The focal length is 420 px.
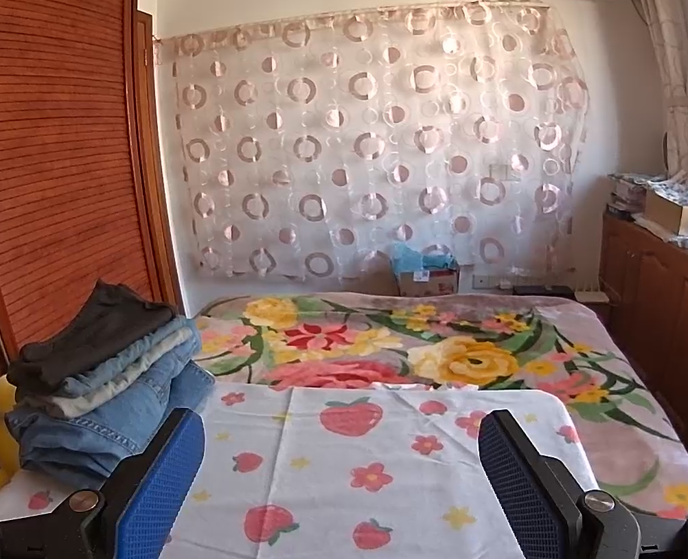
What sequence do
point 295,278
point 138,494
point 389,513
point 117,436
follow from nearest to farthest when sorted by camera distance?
point 138,494
point 389,513
point 117,436
point 295,278

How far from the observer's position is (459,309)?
1.470 m

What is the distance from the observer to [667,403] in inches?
50.73

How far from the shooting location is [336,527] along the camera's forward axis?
1.108 ft

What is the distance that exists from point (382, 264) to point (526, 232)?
0.778 meters

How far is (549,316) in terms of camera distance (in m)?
1.369

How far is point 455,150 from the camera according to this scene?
2061mm

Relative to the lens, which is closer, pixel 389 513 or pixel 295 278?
pixel 389 513

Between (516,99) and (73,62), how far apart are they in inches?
75.53

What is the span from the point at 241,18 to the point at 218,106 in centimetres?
54.1

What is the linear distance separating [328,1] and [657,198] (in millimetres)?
1878

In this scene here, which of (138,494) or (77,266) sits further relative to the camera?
(77,266)

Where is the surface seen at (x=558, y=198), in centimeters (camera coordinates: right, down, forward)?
(108.8, -42.8, 199.2)

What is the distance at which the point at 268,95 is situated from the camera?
2.157m

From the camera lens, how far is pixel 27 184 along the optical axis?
90.5 centimetres

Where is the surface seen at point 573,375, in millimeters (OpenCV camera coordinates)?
(602, 243, 1001)

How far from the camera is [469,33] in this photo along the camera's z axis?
6.149ft

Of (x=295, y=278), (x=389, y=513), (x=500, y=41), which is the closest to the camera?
(x=389, y=513)

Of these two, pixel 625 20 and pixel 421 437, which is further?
pixel 625 20

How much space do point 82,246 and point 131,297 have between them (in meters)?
0.733

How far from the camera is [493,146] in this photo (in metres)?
2.009

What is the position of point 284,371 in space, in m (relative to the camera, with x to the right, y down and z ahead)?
(-0.161, 0.249, 1.152)

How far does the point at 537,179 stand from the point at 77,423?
214.7 centimetres
